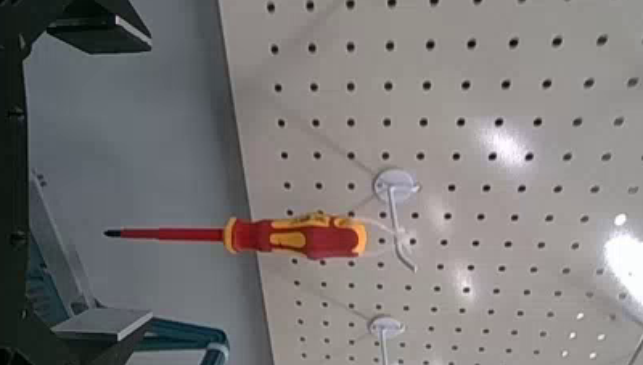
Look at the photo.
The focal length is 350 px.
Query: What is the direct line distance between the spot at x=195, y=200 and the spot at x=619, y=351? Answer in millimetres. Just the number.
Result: 477
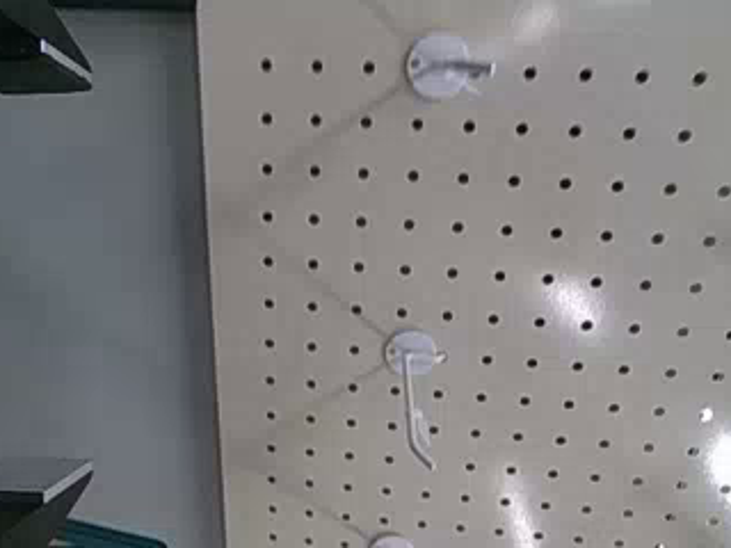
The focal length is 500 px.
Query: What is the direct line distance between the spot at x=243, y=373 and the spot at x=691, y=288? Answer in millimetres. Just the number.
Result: 289
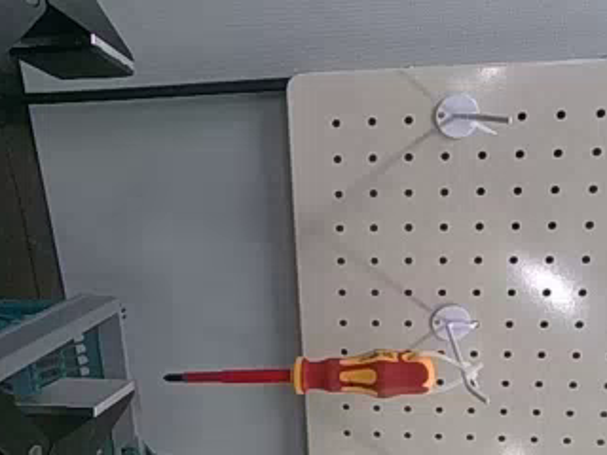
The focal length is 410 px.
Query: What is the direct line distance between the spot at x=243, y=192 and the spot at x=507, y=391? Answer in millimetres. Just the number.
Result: 300
